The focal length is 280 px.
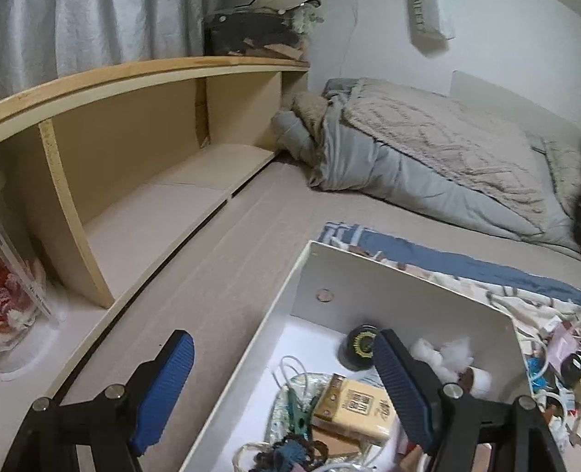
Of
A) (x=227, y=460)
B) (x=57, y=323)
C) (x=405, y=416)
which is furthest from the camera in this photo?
(x=57, y=323)

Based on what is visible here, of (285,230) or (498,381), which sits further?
(285,230)

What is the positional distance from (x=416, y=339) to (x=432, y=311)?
42mm

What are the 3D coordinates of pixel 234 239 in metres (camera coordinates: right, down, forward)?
(-0.100, 0.005, 0.502)

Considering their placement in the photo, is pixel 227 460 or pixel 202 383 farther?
pixel 202 383

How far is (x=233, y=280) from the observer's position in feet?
1.347

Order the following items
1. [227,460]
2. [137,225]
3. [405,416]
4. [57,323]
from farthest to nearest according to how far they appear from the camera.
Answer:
[137,225] > [57,323] > [227,460] > [405,416]

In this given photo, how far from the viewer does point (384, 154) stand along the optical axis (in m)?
0.664

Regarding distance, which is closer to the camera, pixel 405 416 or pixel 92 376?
pixel 405 416

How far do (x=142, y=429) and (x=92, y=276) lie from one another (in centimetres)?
28.2

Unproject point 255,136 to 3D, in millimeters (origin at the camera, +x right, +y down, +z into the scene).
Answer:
(-102, -302, 811)

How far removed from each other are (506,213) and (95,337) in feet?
3.085

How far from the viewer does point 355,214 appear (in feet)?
2.030

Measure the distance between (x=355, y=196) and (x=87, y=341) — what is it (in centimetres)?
64.0

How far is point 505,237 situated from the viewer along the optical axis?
0.636m

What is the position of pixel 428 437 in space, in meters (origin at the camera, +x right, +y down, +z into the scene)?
(0.038, 0.054, 0.056)

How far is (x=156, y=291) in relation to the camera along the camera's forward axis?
1.214ft

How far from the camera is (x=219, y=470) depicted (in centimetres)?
17.8

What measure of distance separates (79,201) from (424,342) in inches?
25.05

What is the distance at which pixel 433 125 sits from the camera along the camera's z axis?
0.657 metres

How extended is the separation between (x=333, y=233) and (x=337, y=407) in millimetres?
359

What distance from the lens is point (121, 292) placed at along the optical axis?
1.059 ft

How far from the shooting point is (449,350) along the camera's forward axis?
10.89 inches
